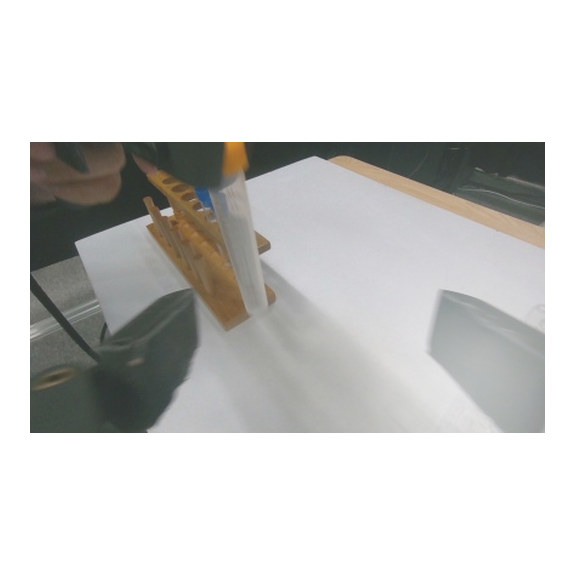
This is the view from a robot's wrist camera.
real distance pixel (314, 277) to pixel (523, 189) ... 206.1 cm
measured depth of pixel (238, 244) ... 12.6 cm
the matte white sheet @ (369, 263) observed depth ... 35.0 cm
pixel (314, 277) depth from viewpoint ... 33.5 cm
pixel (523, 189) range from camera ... 165.9 cm
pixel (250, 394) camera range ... 23.5 cm
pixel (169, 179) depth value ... 35.0 cm
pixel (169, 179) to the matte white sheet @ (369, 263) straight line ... 28.8 cm
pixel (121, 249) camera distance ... 38.8 cm
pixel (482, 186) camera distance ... 174.3 cm
